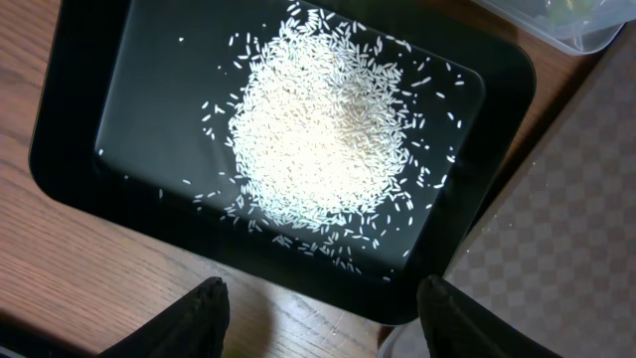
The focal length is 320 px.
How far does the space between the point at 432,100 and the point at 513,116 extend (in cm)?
5.1

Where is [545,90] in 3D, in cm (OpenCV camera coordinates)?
(15.3, -6.0, 21.8)

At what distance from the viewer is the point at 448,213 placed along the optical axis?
0.733ft

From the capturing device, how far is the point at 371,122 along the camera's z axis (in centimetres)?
22.2

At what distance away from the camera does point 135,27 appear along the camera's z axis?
0.718 feet

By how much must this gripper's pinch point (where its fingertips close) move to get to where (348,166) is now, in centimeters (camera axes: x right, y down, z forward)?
(2.0, -4.3, 13.2)

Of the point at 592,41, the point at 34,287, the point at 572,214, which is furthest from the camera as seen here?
the point at 34,287

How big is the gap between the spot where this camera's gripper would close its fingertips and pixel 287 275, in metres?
0.13

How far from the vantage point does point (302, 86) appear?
0.22m

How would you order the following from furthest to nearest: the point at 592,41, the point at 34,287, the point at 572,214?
the point at 34,287
the point at 572,214
the point at 592,41

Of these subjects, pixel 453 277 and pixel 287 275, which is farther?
pixel 453 277

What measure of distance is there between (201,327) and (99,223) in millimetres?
222

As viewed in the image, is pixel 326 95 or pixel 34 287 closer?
pixel 326 95

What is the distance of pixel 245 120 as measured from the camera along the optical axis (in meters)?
0.23

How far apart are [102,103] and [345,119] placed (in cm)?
17.3

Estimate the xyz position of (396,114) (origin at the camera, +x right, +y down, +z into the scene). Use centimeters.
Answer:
(5.2, -4.5, 22.3)

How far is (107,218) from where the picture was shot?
20.2 cm

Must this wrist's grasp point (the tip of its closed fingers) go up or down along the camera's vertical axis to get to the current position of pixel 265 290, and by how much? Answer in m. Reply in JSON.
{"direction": "down", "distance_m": 0.054}

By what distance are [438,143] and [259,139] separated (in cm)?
12.5

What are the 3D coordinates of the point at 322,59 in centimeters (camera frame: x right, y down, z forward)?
(0.1, -8.1, 21.7)

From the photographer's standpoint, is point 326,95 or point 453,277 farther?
point 453,277

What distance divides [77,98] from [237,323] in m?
0.20

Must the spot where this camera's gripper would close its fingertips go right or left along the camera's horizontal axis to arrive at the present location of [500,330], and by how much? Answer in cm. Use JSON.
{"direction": "right", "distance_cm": 3.6}

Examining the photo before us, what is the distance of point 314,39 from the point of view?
0.21 m

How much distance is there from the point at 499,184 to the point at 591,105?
3.09 inches

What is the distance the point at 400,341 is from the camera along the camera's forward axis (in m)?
0.26

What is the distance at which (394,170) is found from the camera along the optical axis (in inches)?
9.05
